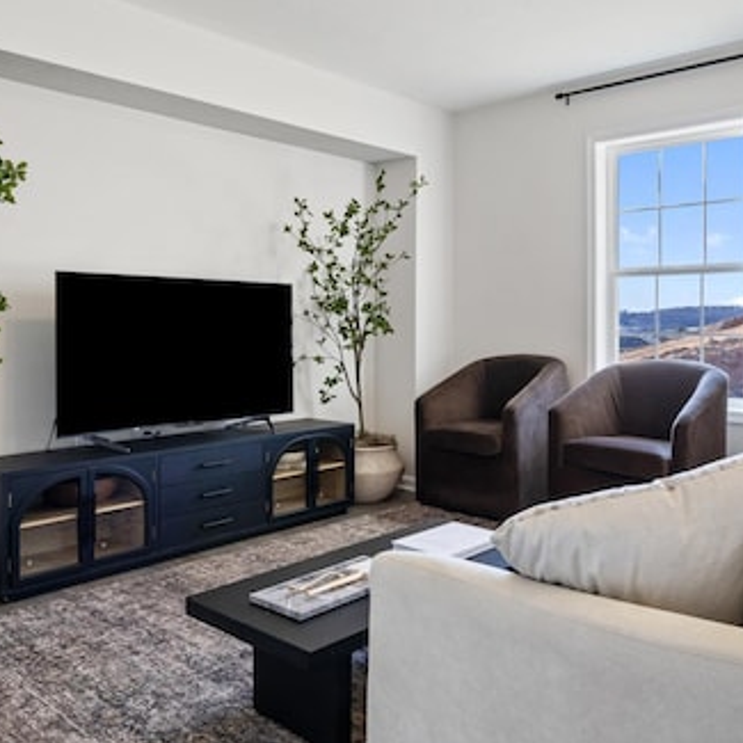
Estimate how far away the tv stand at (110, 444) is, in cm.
345.9
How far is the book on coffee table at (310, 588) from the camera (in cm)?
205.7
